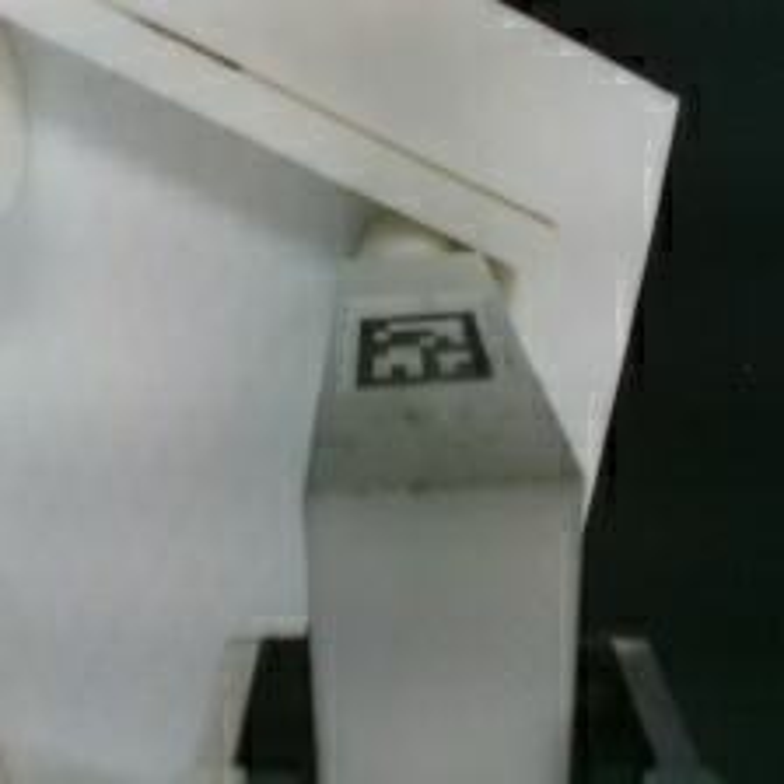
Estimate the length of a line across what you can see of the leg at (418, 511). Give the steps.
Actual size ≈ 3.0 cm
Edges: (306, 511), (579, 511)
Apparent size = 579 − 306 = 273 px
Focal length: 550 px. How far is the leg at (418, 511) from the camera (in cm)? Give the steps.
Distance from the camera = focal length × actual size / apparent size = 550 × 3.0 / 273 = 6.0 cm
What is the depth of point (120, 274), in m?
0.151
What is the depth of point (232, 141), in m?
0.145
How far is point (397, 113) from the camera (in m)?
0.119
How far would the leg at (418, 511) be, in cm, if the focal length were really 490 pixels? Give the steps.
Distance from the camera = focal length × actual size / apparent size = 490 × 3.0 / 273 = 5.4 cm
